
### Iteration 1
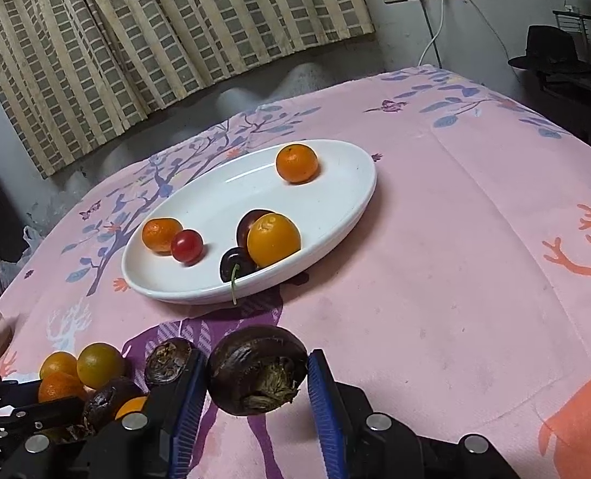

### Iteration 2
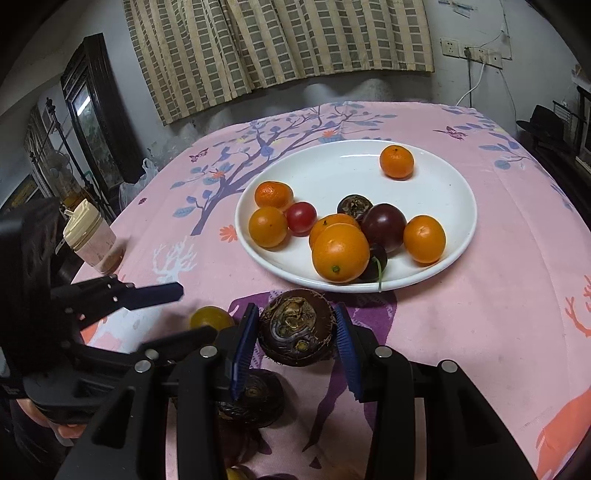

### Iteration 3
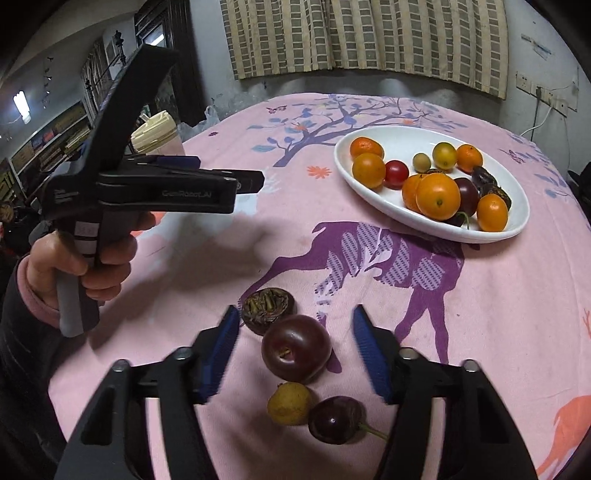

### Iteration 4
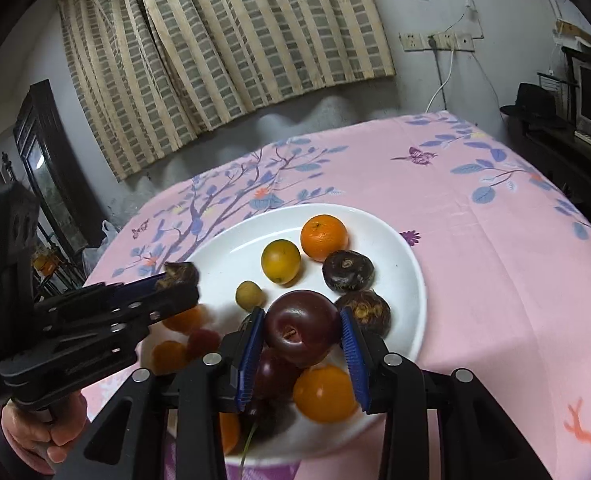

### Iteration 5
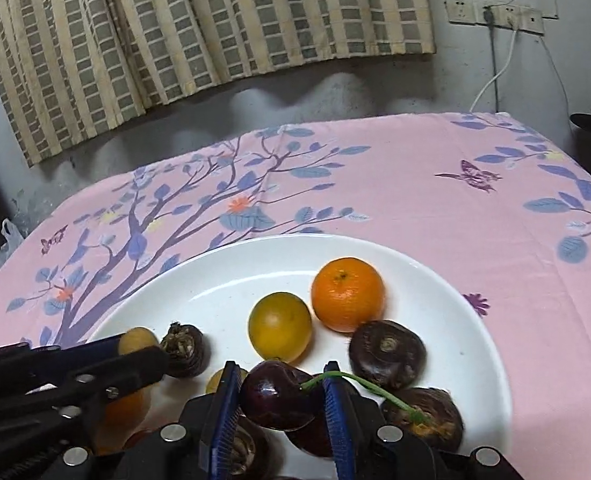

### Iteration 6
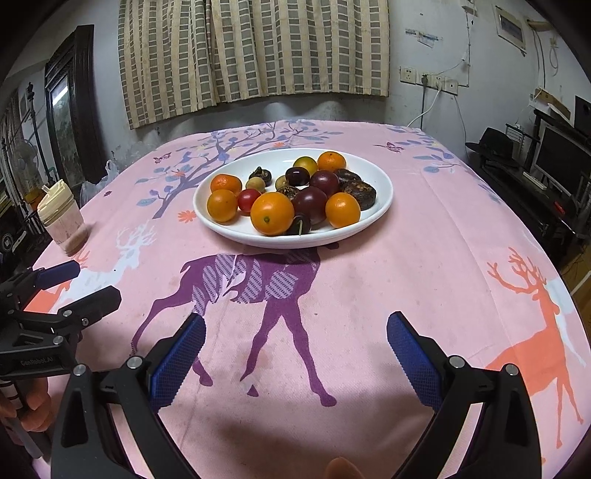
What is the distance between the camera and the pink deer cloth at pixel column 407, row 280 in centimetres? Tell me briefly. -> The camera is 18.5 cm from the pink deer cloth at pixel column 407, row 280.
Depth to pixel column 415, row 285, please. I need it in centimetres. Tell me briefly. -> Pixel column 415, row 285 sits about 17.9 cm away.
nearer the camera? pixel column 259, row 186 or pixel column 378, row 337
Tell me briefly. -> Pixel column 378, row 337 is in front.
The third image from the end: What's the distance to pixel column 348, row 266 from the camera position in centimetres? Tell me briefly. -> It's roughly 19.3 cm from the lens.
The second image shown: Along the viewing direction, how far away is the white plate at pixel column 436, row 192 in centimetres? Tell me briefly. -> Approximately 22.2 cm.
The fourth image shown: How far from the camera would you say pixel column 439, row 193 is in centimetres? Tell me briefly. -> Somewhere near 25.2 cm.
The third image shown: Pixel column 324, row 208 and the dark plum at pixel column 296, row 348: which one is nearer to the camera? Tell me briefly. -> It's the dark plum at pixel column 296, row 348.
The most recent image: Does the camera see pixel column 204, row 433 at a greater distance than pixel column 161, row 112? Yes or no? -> No.
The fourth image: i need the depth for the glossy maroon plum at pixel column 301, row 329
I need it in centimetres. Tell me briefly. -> Looks like 10.3 cm.
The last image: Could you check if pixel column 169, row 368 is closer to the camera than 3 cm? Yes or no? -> No.
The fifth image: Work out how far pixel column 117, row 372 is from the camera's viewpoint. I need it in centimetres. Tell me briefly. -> Looks like 12.0 cm.
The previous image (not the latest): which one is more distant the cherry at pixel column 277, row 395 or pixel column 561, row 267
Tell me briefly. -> It's pixel column 561, row 267.
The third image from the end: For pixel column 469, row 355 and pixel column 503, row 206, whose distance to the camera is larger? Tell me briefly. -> I'd go with pixel column 503, row 206.
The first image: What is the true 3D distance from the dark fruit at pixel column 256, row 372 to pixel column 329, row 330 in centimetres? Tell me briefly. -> Around 9.4 cm, point to point.
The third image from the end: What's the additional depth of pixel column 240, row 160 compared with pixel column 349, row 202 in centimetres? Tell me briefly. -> Estimated 28.2 cm.
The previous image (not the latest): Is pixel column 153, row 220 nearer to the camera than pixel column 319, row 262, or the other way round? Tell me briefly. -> The nearer one is pixel column 319, row 262.
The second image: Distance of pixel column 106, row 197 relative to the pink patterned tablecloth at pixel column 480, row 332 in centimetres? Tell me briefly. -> Straight line: 220.0 cm.
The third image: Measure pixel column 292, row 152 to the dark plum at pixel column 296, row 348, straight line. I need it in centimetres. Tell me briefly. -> Estimated: 30.1 cm.
